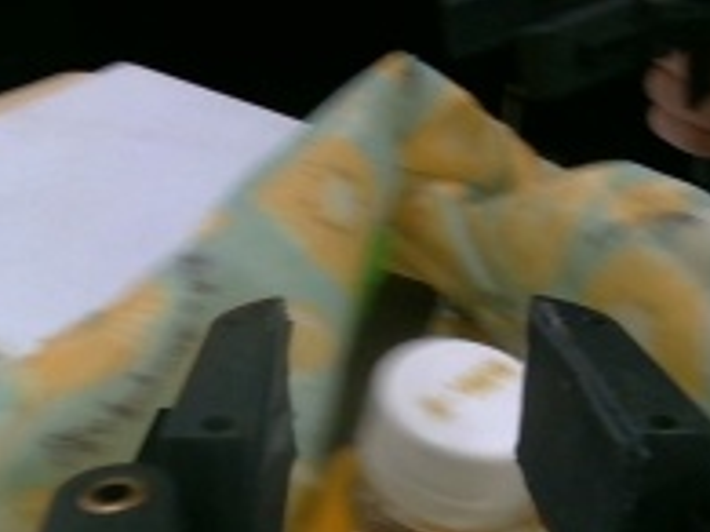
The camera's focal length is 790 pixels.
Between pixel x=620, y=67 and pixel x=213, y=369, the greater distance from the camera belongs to pixel x=620, y=67.
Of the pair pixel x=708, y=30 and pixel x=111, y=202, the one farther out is pixel x=111, y=202.
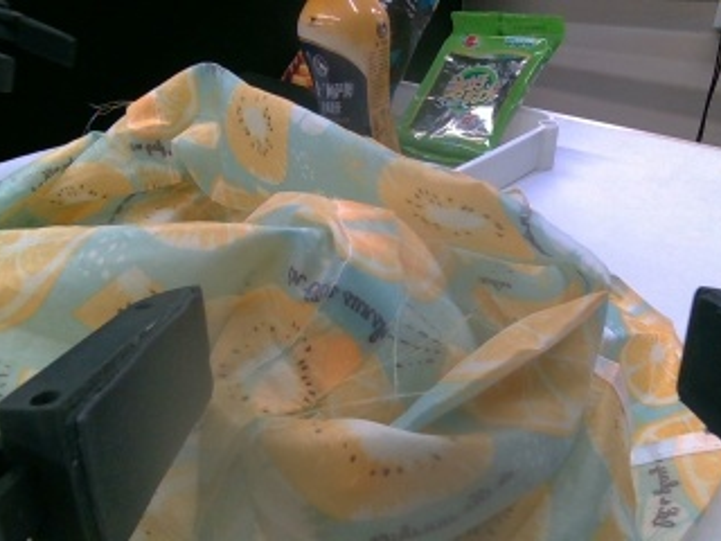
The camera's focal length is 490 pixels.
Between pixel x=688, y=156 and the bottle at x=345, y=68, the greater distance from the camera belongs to pixel x=688, y=156.
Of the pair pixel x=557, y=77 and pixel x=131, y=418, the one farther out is pixel x=557, y=77.
